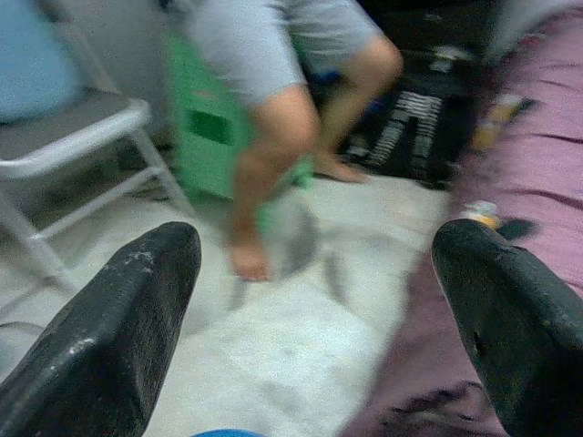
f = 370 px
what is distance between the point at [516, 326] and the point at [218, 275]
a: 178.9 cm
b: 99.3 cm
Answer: b
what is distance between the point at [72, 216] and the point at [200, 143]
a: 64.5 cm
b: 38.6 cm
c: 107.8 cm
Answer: b
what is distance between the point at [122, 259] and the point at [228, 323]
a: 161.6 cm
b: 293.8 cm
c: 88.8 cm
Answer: c
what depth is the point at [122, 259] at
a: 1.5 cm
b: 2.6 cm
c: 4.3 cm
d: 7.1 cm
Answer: d
